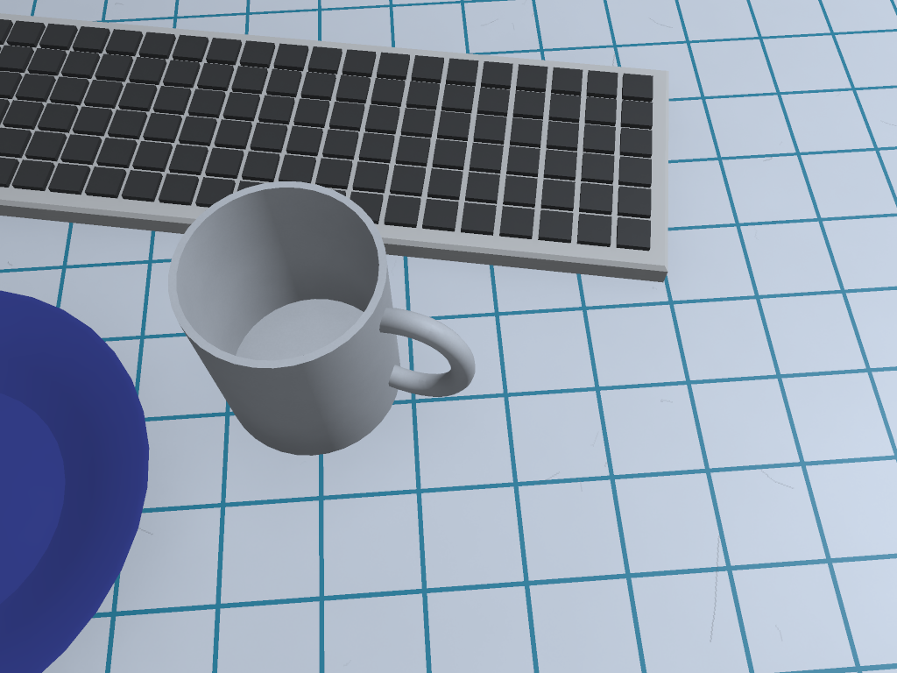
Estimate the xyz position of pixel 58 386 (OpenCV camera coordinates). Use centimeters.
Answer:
(-17.7, 2.2, 38.6)

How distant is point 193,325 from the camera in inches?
12.91

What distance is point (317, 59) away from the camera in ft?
1.530

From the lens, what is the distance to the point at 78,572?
0.343m

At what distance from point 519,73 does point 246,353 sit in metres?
0.211

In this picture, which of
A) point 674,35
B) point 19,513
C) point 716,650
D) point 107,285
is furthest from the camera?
point 674,35

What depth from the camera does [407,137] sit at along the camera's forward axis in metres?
0.441

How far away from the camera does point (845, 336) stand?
0.406 meters

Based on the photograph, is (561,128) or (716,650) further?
(561,128)

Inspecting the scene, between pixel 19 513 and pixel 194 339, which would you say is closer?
pixel 194 339

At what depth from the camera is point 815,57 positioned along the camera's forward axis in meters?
0.488

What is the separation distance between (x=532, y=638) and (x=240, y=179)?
262mm

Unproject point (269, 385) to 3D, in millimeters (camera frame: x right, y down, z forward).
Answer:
(-66, 18, 311)

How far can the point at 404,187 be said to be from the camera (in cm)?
42.7

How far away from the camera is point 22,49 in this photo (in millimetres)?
471

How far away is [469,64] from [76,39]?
0.721 ft

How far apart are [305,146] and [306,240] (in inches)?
3.63
